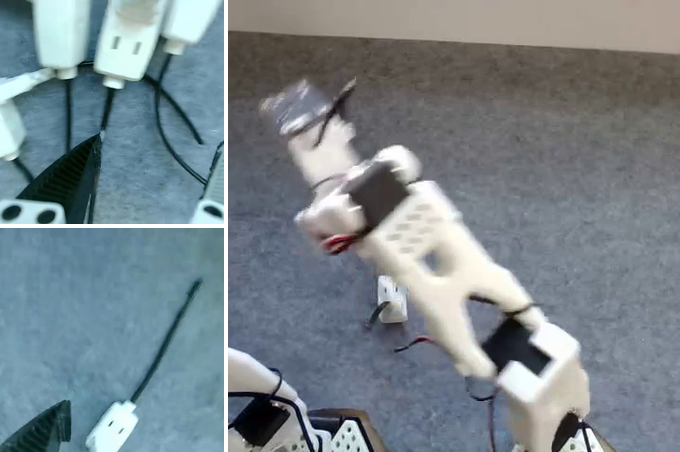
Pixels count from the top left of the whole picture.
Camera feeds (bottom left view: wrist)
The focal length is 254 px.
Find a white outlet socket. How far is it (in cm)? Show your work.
Position in the image: (112, 431)
Edges: (96, 424), (123, 443)
Span in pixels = √((123 − 96)² + (443 − 424)²) = 33 px
Real span ≈ 3.0 cm
Depth = focal length × real span / span in pixels = 254 × 3.0 / 33 = 23.1 cm
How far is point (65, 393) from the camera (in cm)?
25.5
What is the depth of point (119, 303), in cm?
24.4
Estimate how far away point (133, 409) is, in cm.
24.9
